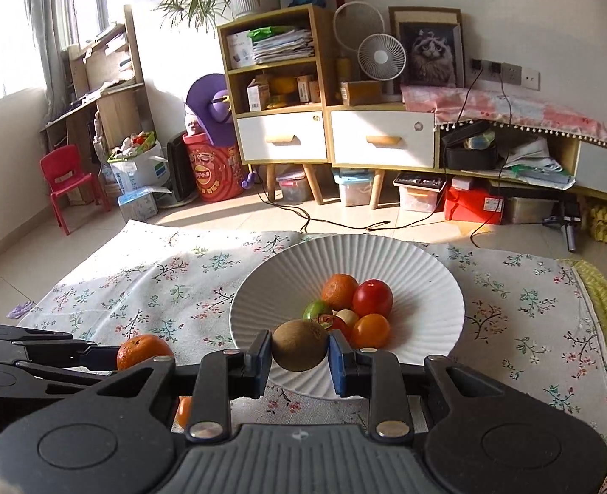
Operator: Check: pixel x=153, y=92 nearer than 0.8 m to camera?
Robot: nope
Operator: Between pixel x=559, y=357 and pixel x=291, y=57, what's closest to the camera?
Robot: pixel x=559, y=357
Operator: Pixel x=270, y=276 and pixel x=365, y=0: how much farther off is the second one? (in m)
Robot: 0.642 m
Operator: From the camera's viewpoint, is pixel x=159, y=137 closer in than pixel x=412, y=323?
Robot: nope
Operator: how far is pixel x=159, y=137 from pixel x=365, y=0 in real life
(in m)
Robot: 1.382 m
